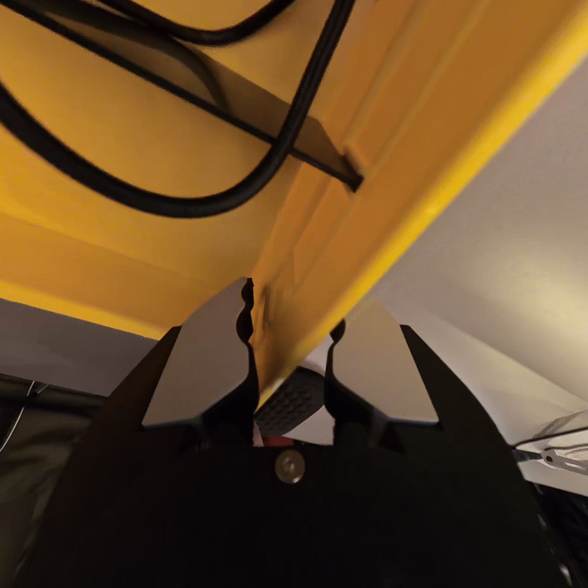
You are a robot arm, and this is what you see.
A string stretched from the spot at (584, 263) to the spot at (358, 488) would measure 23.8 cm.
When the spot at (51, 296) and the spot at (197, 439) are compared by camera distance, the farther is the spot at (51, 296).
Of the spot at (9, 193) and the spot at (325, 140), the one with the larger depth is the spot at (9, 193).
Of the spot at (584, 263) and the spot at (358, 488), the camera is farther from the spot at (584, 263).
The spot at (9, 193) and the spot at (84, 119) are 7.7 cm apart.
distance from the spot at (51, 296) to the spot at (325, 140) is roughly 17.2 cm
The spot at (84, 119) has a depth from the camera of 12.7 cm.
